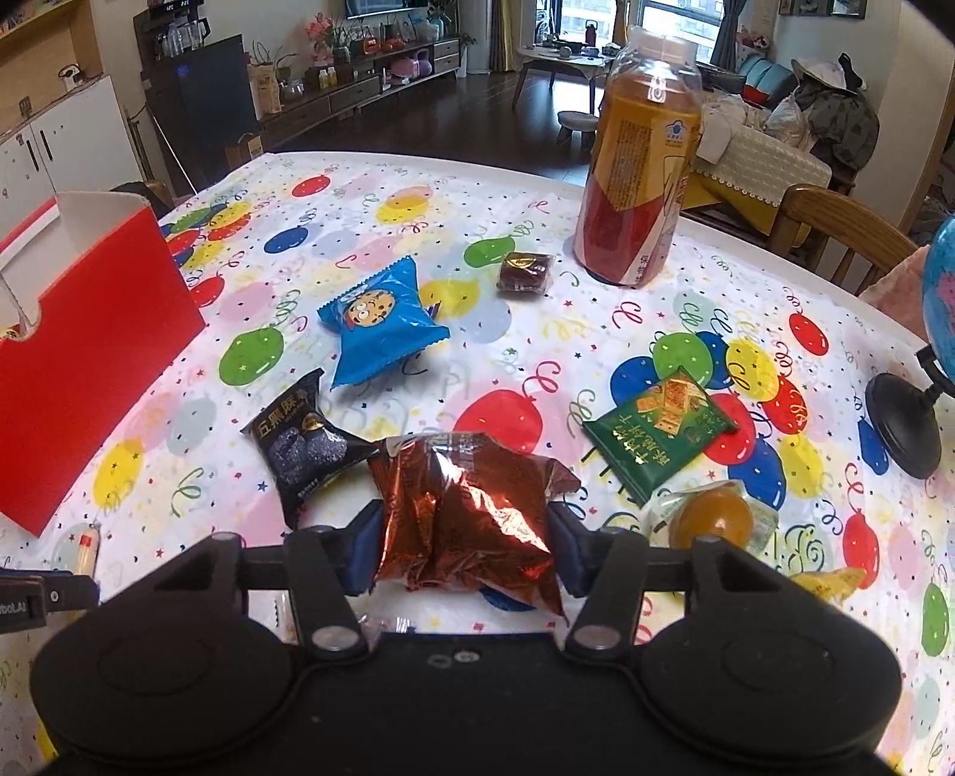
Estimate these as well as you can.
How wide is the small dark candy at pixel x=524, y=272 where the fingers would close on it?
Answer:
approx. 1.3 in
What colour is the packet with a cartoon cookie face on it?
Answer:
The packet is blue.
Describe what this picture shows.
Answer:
A black gripper reaches over a table with a balloon-print cloth, where wrapped snacks, a drink bottle and a red box are laid out in a home.
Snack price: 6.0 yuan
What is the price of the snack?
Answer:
6.0 yuan
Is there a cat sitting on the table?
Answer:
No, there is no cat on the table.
